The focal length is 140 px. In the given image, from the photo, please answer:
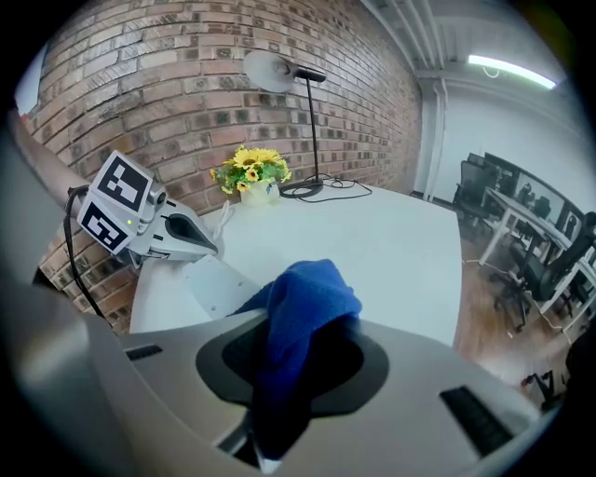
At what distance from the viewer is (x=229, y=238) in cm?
28.7

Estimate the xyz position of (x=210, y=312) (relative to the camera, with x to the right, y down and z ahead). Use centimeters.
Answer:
(-9.4, 8.3, 13.0)

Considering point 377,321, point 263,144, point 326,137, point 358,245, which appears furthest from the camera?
point 326,137

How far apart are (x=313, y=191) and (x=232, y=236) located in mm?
315

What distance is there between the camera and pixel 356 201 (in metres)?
0.41

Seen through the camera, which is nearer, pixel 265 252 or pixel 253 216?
pixel 265 252

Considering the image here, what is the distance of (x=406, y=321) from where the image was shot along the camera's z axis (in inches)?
4.64

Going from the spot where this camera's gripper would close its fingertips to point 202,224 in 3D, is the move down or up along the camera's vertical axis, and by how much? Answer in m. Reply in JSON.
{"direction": "up", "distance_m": 0.075}

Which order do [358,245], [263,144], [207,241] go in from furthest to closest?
[263,144] → [358,245] → [207,241]

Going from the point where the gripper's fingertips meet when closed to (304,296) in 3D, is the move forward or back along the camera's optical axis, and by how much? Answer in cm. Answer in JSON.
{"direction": "back", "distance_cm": 3.7}

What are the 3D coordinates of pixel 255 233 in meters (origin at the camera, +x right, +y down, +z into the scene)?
(-0.086, -0.008, 0.294)

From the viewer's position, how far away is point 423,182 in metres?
2.33

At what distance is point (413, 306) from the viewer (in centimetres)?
13.0

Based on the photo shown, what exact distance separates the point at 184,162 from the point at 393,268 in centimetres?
56.2

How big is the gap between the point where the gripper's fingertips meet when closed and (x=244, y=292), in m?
0.06

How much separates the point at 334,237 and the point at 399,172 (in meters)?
2.02

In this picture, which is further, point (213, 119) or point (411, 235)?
point (213, 119)

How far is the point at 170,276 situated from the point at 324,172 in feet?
2.47

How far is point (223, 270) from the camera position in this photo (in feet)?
0.54

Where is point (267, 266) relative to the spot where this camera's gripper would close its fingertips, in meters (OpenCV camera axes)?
(-0.036, -0.007, 0.104)

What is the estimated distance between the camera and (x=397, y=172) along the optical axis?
1488mm

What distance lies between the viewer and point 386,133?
98.1cm

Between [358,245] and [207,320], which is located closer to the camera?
[207,320]

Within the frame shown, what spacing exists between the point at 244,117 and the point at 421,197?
360.5 centimetres

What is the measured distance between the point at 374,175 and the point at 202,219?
4.273ft

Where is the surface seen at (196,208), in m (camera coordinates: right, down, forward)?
(-0.325, -0.095, 0.401)

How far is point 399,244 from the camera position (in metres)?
0.23
